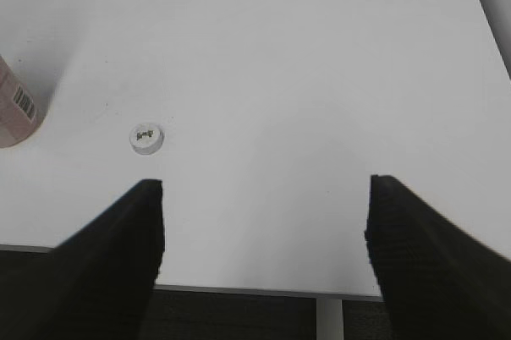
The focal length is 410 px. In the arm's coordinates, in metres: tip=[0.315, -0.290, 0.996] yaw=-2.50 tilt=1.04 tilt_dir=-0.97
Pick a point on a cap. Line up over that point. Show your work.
Cap: pixel (146, 137)
Where the gripper would land: (242, 333)
Offset right in the picture ≈ -0.095 m
Offset up in the picture ≈ 0.167 m
Picture right, in the arm's axes = (cos(yaw), sin(yaw)) = (cos(-2.50), sin(-2.50)) = (-0.801, -0.598)
Picture up, in the arm's axes = (-sin(yaw), cos(yaw)) = (0.598, -0.801)
Move = offset right · picture right + offset up · picture up = -0.095 · (-0.801, -0.598) + 0.167 · (0.598, -0.801) = (0.176, -0.077) m
New position = tip + move = (0.315, -0.290) + (0.176, -0.077) = (0.491, -0.367) m
Distance to move = √(0.176² + (-0.077)²) = 0.192 m
Lined up to begin with (within 0.02 m)? 0.192 ≥ 0.02, so no
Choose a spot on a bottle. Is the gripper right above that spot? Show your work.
Bottle: pixel (15, 107)
Where the gripper would land: (242, 333)
Offset right in the picture ≈ -0.208 m
Offset up in the picture ≈ 0.180 m
Picture right, in the arm's axes = (cos(yaw), sin(yaw)) = (cos(-2.50), sin(-2.50)) = (-0.801, -0.598)
Picture up, in the arm's axes = (-sin(yaw), cos(yaw)) = (0.598, -0.801)
Move = offset right · picture right + offset up · picture up = -0.208 · (-0.801, -0.598) + 0.180 · (0.598, -0.801) = (0.274, -0.020) m
New position = tip + move = (0.315, -0.290) + (0.274, -0.020) = (0.589, -0.310) m
Distance to move = √(0.274² + (-0.020)²) = 0.275 m
Lined up (within 0.02 m)? 0.275 ≥ 0.02, so no
